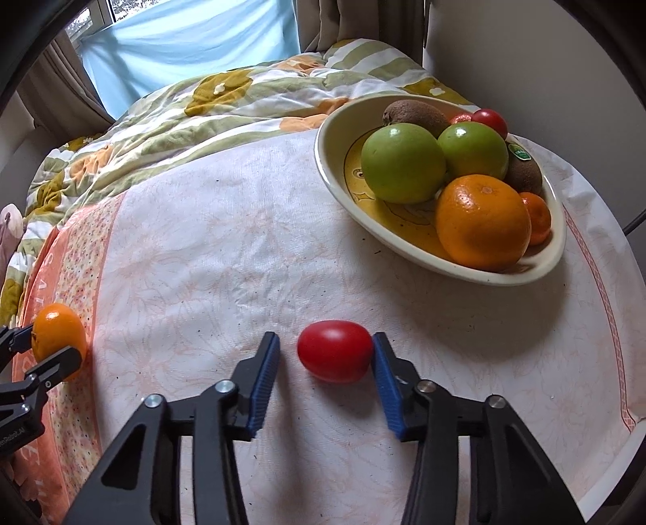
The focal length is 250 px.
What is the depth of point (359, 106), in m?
0.173
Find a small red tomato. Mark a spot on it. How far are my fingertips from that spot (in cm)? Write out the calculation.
Where the fingertips would meet: at (325, 344), depth ≈ 12.9 cm
Small red tomato: at (335, 350), depth ≈ 10.1 cm
Ahead = object depth - fingertip depth = 10.1 - 12.9 = -2.8 cm
Right of the fingertips ≈ 0.4 cm
Down from the fingertips ≈ -0.5 cm
Distance = √(ahead² + right² + down²) = √((-2.8)² + 0.4² + (-0.5)²) = 2.9 cm
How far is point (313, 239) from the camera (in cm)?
15.3
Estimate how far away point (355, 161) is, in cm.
17.5
